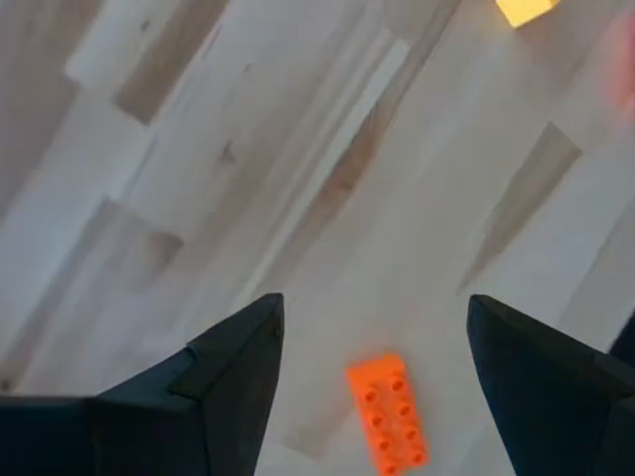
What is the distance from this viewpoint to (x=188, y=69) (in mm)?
215

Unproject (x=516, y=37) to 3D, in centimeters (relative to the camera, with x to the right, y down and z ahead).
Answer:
(11.4, -11.5, 23.8)

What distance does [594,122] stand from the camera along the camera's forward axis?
0.832 ft

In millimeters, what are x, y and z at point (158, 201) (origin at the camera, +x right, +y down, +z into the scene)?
(-80, -18, 222)

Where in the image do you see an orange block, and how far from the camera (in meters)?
(389, 415), 0.242 meters

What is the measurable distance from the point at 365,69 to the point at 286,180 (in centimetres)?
7.3

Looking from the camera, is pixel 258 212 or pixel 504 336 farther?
pixel 258 212

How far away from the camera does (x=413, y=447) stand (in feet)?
0.805

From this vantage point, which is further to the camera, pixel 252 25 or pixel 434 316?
pixel 434 316

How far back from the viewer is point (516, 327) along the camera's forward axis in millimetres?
84

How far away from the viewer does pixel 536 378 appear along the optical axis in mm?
75

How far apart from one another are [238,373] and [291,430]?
0.671 ft

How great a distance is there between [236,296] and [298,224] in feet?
0.170

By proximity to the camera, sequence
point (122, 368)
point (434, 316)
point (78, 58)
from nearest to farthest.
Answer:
1. point (78, 58)
2. point (122, 368)
3. point (434, 316)

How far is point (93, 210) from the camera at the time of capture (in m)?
0.218

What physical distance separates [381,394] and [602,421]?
0.624ft

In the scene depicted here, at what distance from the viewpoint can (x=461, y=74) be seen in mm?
236

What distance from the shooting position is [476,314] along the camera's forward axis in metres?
0.103
